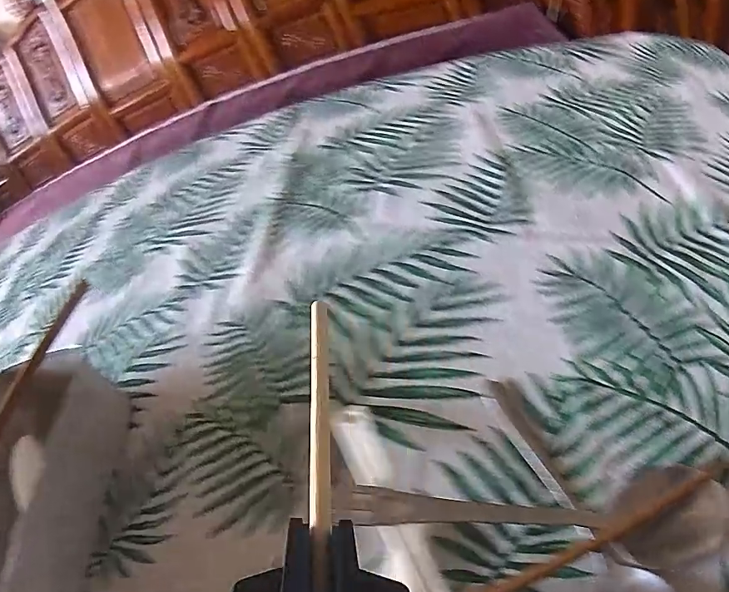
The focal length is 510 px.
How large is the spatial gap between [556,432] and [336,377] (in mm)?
116

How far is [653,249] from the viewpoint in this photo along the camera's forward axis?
10.26 inches

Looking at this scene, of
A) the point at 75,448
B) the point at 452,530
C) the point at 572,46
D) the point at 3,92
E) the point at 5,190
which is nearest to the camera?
the point at 452,530

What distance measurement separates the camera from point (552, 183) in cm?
32.7

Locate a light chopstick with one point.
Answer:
[319,432]

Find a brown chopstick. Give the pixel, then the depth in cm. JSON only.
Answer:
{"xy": [572, 549], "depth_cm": 16.5}

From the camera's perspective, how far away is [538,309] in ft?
0.840

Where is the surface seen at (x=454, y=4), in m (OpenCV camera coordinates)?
(0.210, -0.666, 1.010)

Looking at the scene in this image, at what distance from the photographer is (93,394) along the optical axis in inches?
10.50

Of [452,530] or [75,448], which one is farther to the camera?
[75,448]

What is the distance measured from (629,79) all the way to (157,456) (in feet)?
1.664

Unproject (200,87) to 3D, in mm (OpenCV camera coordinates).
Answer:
(-397, -553, 1195)

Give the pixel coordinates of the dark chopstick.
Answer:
[15, 391]

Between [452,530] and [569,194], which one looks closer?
[452,530]

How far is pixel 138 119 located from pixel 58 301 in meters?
0.978

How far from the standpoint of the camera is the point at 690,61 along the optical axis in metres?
0.424

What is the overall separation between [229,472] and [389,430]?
0.085 meters

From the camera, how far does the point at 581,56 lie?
469mm

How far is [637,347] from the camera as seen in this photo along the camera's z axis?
0.727 feet

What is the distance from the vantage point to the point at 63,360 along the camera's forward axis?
285 millimetres
